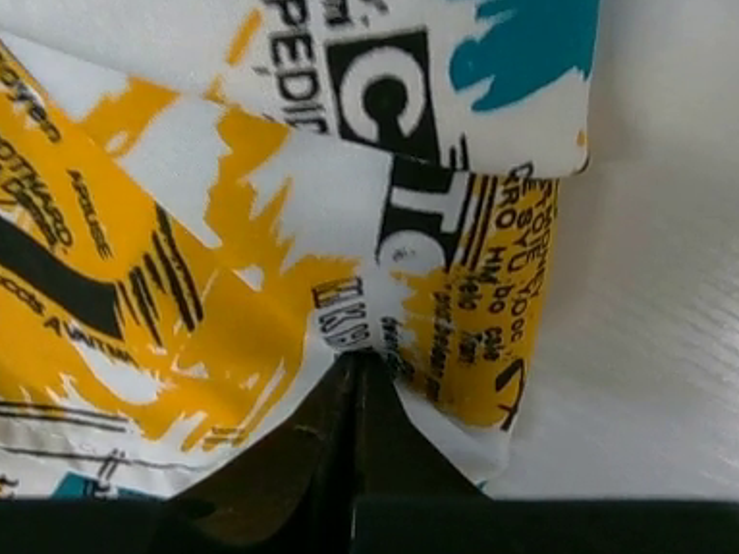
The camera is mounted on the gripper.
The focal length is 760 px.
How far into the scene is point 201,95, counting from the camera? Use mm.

105

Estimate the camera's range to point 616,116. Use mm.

118

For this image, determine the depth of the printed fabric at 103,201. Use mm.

127

